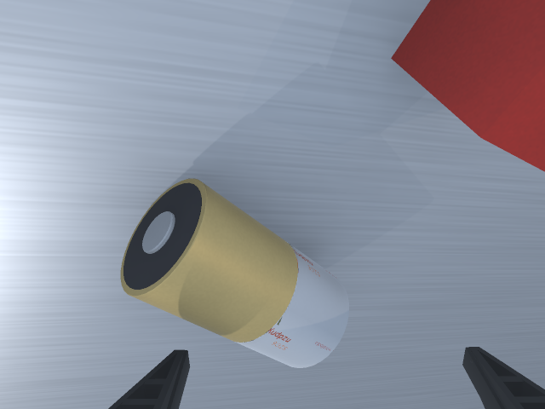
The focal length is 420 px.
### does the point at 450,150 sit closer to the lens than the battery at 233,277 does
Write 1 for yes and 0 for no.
0

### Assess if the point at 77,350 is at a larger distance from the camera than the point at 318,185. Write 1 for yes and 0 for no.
1

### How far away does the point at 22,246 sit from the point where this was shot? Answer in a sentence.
The photo places the point at 22,246 at a depth of 12.0 cm.

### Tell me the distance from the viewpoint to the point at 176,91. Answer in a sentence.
The point at 176,91 is at a depth of 10.1 cm.

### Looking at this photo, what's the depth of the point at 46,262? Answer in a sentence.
The photo places the point at 46,262 at a depth of 12.6 cm.

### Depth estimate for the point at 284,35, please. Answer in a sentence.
The point at 284,35 sits 9.7 cm from the camera.

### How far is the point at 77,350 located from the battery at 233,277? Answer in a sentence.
From the point at 77,350 to the battery at 233,277 it is 9.0 cm.

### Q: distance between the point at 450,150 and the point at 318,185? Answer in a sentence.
distance from the point at 450,150 to the point at 318,185 is roughly 4.2 cm

